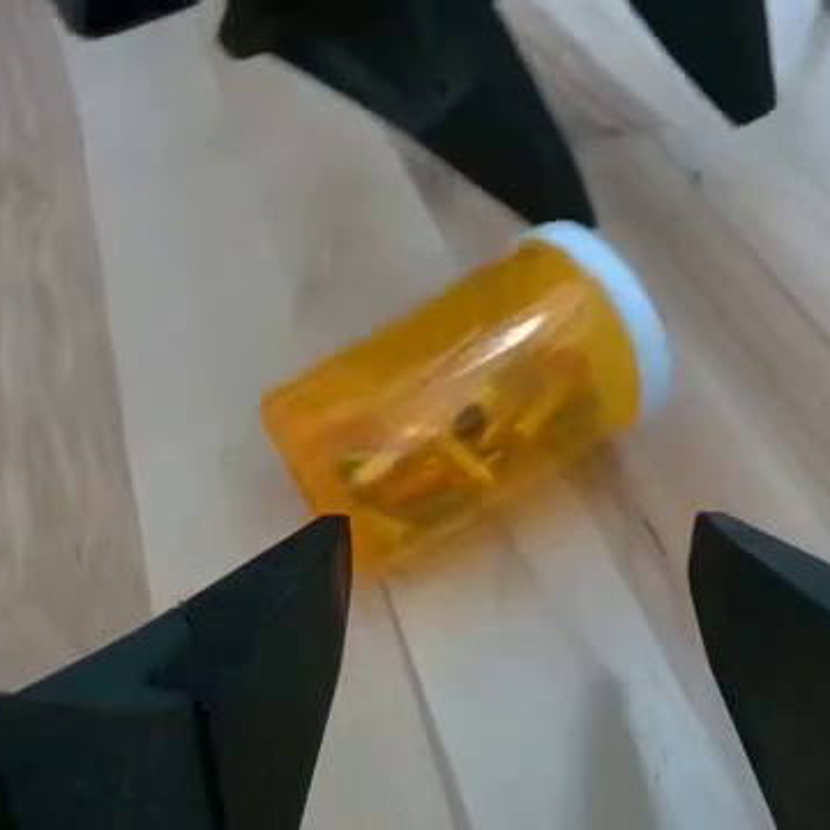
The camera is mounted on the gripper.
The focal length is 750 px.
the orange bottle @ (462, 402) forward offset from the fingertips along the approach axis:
0.028 meters
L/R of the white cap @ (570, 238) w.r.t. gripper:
right
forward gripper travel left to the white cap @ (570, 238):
0.049 meters
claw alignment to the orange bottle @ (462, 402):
left: 0.009 meters / up: 0.013 meters
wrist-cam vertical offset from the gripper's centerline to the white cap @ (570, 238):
up: 0.038 meters
